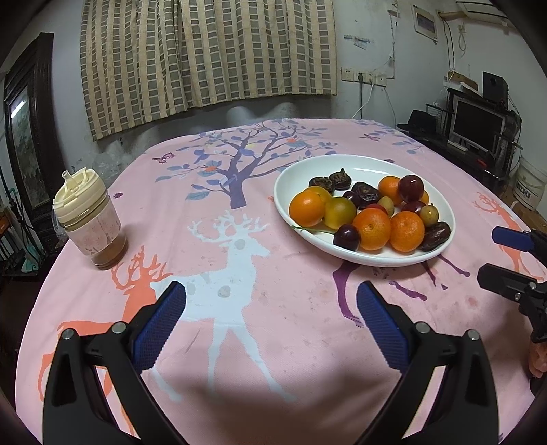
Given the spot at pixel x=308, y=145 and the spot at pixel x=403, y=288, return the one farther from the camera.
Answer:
spot at pixel x=308, y=145
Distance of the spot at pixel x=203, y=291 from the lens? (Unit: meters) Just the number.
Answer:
0.193
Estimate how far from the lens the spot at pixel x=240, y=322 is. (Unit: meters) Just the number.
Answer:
0.165
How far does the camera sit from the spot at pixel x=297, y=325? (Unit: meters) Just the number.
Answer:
0.160
